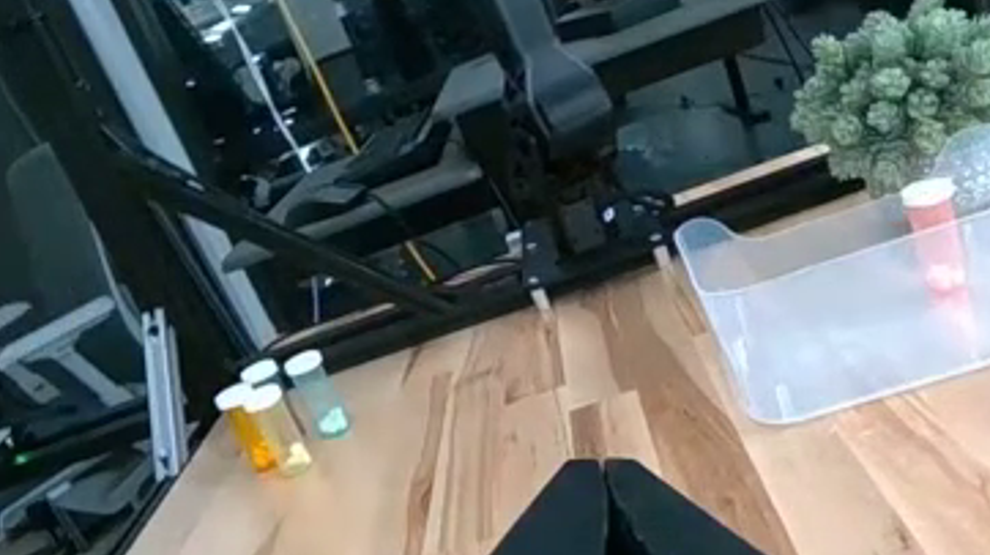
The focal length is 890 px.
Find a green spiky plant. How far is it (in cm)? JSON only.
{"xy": [925, 77], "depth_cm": 54.8}
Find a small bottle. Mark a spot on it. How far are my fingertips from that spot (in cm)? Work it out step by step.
Where the fingertips would meet: pixel (614, 490), depth ≈ 10.9 cm
Small bottle: pixel (318, 395), depth ≈ 64.1 cm
Forward = object depth − fingertip depth = 64.1 − 10.9 = 53.2 cm
Right of the fingertips ≈ -16.2 cm
Down from the fingertips ≈ 2.2 cm
Total distance = √(forward² + right² + down²) = √(53.2² + (-16.2)² + 2.2²) = 55.7 cm
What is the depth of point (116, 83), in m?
3.239
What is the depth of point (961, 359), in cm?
42.5
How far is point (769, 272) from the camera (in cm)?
62.9
